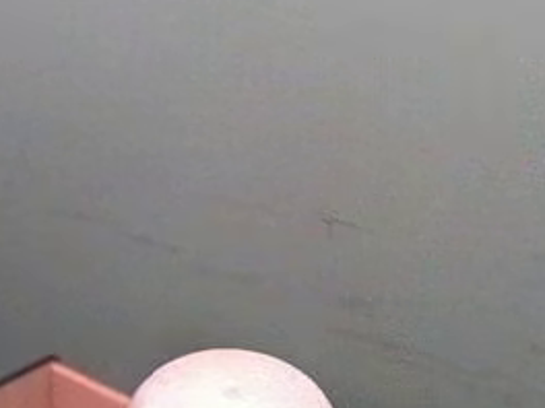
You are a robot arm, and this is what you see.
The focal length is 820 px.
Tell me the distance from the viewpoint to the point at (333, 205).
16.1 in

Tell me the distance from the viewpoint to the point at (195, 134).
17.4 in

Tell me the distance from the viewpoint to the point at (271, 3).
15.7 in

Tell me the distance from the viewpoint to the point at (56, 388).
16.5 in

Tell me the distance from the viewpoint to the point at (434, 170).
14.9 in

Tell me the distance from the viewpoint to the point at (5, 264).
22.2 in

